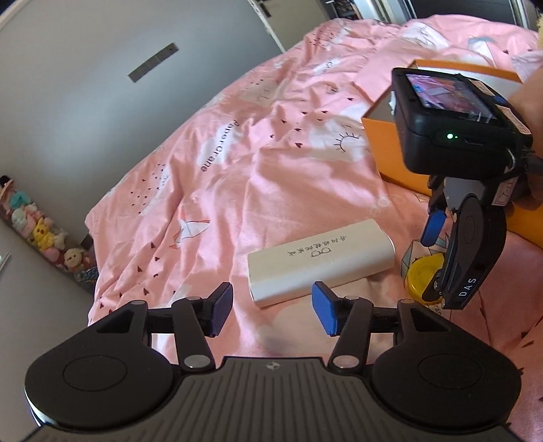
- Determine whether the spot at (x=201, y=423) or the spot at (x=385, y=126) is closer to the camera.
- Going with the spot at (x=201, y=423).
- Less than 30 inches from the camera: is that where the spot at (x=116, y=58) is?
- no
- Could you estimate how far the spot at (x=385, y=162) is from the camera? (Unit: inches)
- Somewhere near 13.2 inches.
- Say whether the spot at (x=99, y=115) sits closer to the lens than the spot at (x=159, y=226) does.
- no
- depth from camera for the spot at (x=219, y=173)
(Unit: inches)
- It's roughly 23.5 inches from the lens.
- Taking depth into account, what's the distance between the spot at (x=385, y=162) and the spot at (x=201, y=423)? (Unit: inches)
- Straight line: 14.6 inches.
